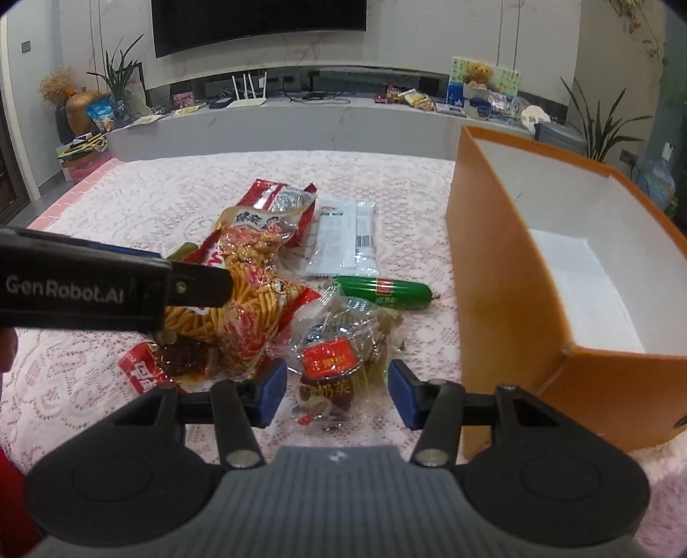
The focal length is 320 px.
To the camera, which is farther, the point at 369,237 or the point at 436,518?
the point at 369,237

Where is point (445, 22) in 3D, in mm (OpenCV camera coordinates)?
(525, -1327, 1118)

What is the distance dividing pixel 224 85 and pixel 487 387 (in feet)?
6.313

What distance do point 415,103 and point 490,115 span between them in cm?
37.9

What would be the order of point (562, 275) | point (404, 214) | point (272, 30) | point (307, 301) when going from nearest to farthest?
point (307, 301)
point (562, 275)
point (404, 214)
point (272, 30)

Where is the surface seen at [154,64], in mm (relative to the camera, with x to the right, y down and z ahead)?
(-1139, -1379, 1361)

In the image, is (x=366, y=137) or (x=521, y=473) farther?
(x=366, y=137)

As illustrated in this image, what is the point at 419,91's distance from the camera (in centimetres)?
144.8

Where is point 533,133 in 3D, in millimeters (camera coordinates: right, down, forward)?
(926, -746, 1202)

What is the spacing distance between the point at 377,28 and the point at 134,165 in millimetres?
1375

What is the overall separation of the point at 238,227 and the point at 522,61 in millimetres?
1793

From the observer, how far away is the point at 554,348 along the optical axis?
9.6 cm

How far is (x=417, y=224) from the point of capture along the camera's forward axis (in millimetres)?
350

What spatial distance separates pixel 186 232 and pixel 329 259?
0.182 m

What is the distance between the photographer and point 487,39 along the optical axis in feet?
3.716

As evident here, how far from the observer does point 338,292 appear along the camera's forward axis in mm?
231

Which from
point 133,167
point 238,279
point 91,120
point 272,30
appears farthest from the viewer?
point 91,120

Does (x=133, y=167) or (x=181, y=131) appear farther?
(x=181, y=131)

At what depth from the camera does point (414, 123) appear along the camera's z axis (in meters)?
1.318

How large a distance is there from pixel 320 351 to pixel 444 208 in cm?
28.2

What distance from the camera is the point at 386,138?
4.564ft

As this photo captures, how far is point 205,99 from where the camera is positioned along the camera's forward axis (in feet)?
5.080

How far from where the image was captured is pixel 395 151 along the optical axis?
1428mm
